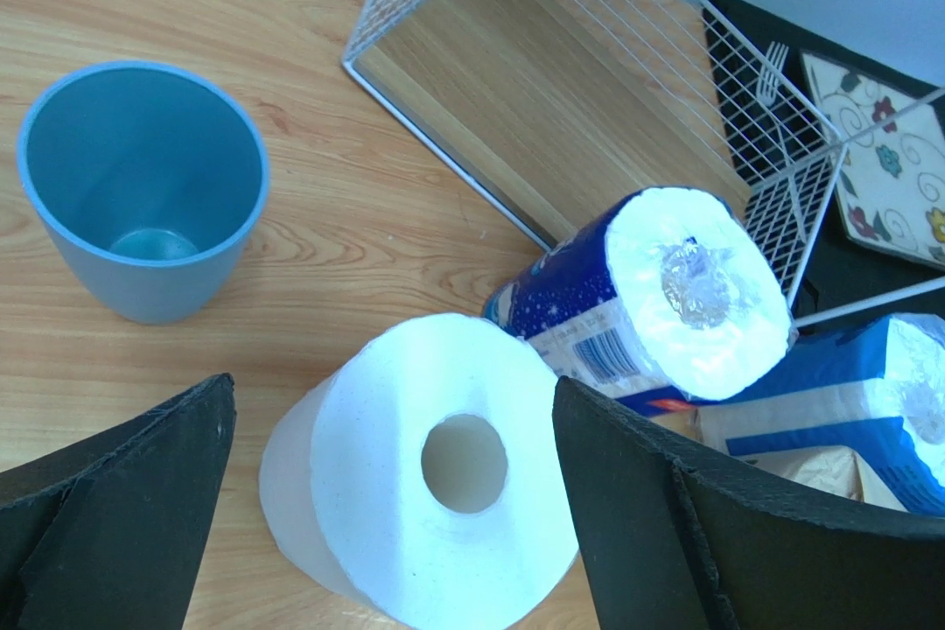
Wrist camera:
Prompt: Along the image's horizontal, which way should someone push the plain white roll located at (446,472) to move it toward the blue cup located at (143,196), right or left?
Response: left

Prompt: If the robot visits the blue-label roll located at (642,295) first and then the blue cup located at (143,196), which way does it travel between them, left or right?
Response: left

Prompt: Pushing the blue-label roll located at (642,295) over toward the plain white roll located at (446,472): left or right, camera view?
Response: left

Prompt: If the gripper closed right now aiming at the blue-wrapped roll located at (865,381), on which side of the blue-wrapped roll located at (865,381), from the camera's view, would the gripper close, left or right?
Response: left

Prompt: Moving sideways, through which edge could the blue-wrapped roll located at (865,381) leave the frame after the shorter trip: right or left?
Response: right

